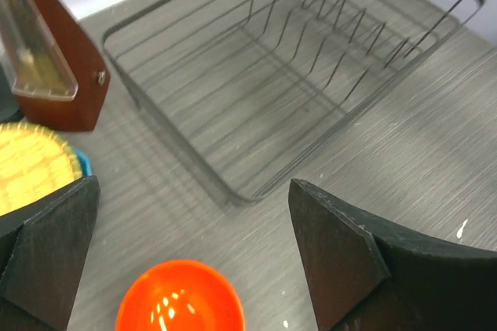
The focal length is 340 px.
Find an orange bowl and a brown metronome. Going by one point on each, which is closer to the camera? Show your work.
Orange bowl: at (180, 297), depth ≈ 32.2 cm
Brown metronome: at (53, 66), depth ≈ 36.4 cm
Comparison: 32.2 < 36.4
Closer: orange bowl
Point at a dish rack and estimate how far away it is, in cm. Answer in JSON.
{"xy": [253, 72], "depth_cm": 48.7}
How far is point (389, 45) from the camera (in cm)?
51.3
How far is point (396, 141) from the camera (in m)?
0.438
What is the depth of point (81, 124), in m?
0.428
